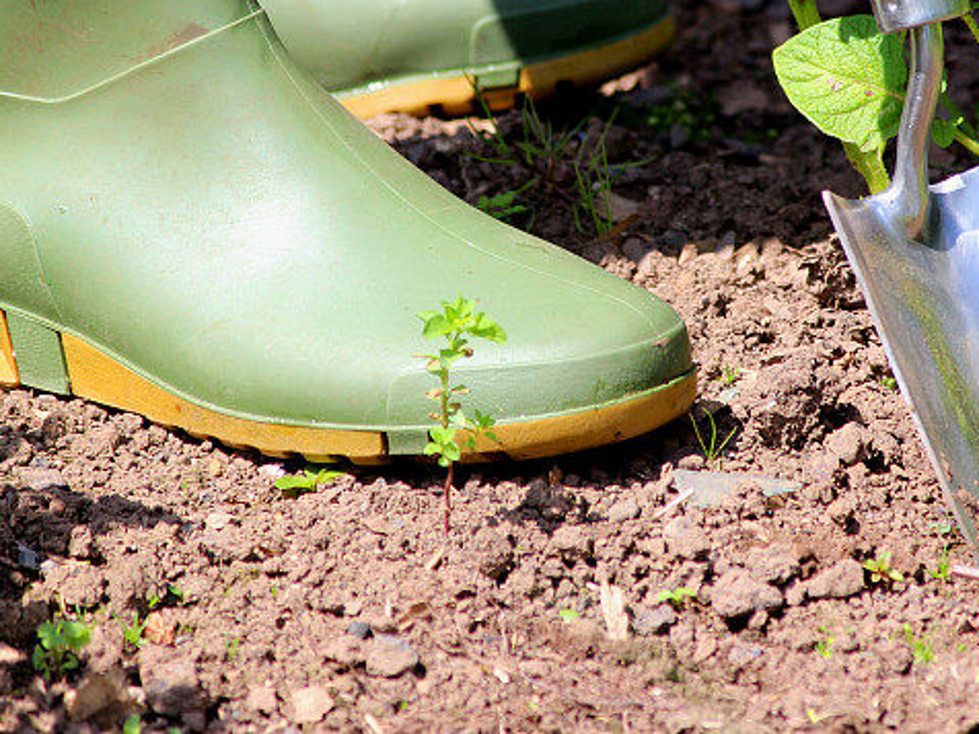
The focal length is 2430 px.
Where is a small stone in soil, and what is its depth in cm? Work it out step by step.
Location: (724, 486)
Edges: (675, 486), (799, 486)
Size in pixels = 799 - 675 = 124 px
Actual size ≈ 4.1 cm
Depth = focal length × actual size / size in pixels = 2430 × 4.1 / 124 = 80.3 cm
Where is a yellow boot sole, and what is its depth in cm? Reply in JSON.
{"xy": [124, 389], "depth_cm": 85.1}
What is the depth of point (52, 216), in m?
0.84
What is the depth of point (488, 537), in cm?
78.0
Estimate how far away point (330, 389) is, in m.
0.81
